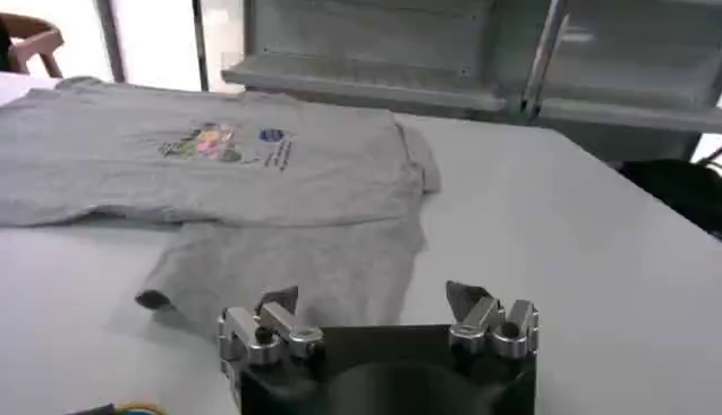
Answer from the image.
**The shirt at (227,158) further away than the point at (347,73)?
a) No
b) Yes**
a) No

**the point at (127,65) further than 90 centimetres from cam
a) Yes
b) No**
a) Yes

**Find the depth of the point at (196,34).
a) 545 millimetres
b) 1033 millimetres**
b) 1033 millimetres

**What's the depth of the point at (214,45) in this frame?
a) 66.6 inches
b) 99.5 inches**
a) 66.6 inches

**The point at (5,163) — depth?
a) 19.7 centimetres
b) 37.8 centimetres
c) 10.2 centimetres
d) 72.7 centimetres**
b) 37.8 centimetres

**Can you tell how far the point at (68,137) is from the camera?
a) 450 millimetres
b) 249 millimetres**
a) 450 millimetres

